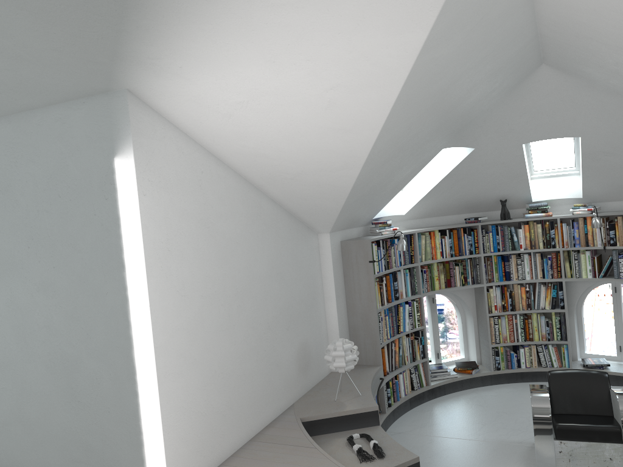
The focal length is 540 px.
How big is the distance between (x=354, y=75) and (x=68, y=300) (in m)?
2.40

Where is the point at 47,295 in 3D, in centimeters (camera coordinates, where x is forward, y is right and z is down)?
(372, -182, 54)

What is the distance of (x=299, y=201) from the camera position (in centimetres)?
486

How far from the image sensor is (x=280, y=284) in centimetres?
487

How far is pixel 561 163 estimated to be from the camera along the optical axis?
18.4 metres

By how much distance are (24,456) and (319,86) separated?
3389 millimetres

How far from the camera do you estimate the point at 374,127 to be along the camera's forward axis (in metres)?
3.52

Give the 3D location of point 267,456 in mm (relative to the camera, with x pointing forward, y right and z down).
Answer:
(3912, -316, 1739)

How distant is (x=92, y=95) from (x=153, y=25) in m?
0.92

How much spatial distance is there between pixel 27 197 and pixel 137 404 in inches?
63.7

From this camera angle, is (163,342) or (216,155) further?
(216,155)

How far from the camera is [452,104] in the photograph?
4.14m

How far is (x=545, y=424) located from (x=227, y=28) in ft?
13.3

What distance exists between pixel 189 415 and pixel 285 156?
6.32ft

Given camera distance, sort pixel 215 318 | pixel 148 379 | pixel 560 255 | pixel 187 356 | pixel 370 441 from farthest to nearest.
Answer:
pixel 560 255 > pixel 370 441 > pixel 215 318 > pixel 187 356 > pixel 148 379

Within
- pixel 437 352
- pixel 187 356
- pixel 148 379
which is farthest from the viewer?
pixel 437 352

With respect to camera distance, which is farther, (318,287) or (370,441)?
(318,287)

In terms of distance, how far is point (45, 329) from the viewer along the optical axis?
3750 mm

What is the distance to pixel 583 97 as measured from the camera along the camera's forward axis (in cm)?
509

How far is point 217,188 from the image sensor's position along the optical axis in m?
4.10

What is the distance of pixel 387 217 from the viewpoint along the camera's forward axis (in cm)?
650

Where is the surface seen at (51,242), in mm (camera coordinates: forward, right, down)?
(3670, -1770, 170)

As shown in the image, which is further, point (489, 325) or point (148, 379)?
point (489, 325)
